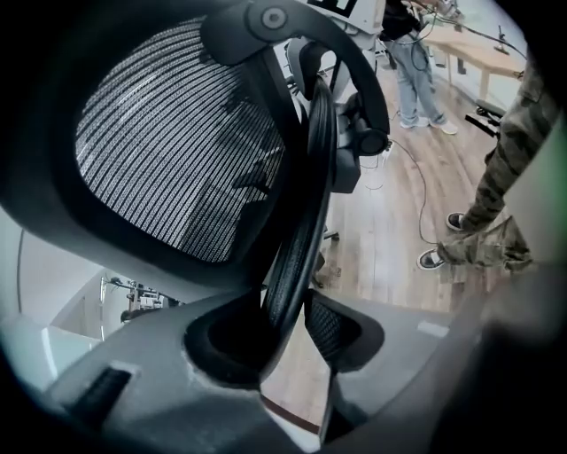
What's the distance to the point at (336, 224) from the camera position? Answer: I'd estimate 941 millimeters.
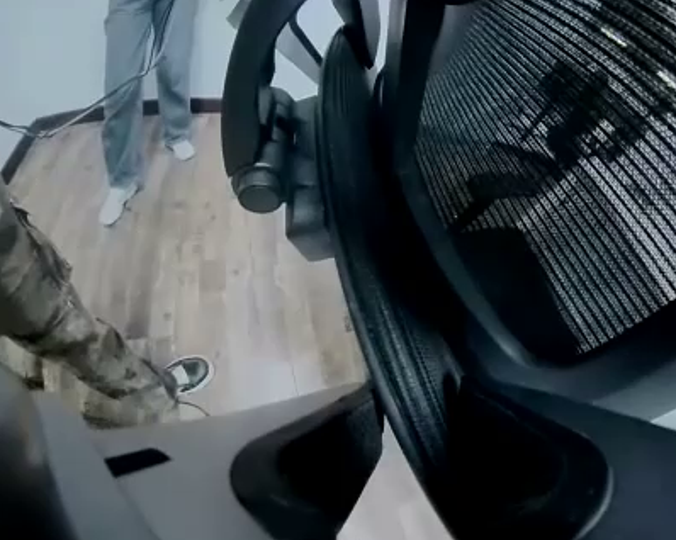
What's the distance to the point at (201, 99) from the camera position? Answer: I'd estimate 1338 millimeters.
